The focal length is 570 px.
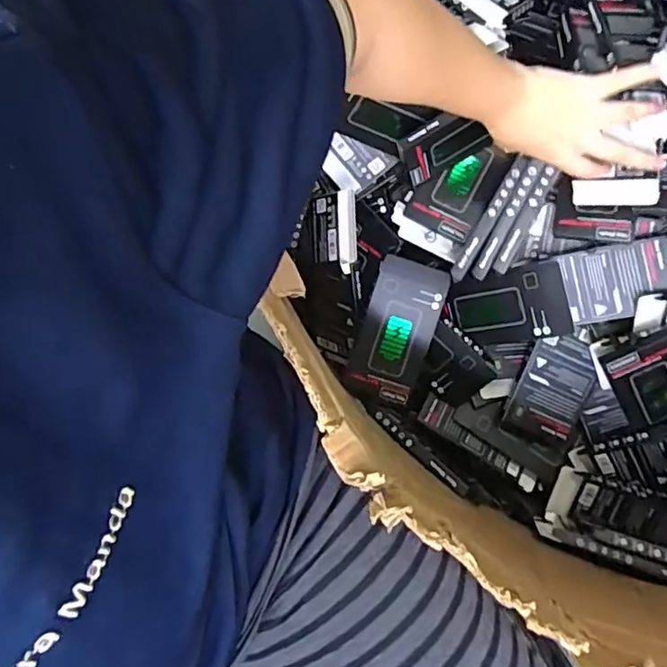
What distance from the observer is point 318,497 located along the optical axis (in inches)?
18.32

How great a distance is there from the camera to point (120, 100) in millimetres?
159

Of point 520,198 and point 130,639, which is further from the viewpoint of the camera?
point 520,198

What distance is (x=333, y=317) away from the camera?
0.66 m

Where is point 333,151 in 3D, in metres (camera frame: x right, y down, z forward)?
(0.000, -0.198, 0.585)

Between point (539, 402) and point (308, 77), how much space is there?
0.50m

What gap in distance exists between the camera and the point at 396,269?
0.61 m

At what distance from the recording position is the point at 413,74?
1.127ft

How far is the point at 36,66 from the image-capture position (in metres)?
0.13

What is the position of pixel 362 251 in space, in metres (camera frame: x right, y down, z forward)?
(0.034, -0.096, 0.627)

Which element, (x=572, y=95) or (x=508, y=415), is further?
(x=508, y=415)

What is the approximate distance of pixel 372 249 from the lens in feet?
2.03

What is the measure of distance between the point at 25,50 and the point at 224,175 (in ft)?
0.30

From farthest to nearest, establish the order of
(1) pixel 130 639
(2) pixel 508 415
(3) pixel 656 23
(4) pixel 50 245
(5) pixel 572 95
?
1. (2) pixel 508 415
2. (3) pixel 656 23
3. (5) pixel 572 95
4. (1) pixel 130 639
5. (4) pixel 50 245

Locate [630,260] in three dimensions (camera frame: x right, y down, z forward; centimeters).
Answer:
(30.6, -7.8, 57.2)

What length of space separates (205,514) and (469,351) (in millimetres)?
426

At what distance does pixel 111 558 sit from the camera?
0.702ft

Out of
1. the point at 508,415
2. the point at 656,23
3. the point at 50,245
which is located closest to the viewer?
the point at 50,245

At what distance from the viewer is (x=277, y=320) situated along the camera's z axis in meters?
0.38

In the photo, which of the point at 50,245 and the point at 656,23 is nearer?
the point at 50,245

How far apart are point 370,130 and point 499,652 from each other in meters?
0.47

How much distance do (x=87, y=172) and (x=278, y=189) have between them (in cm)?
10.4

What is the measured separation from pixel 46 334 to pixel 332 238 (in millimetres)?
449
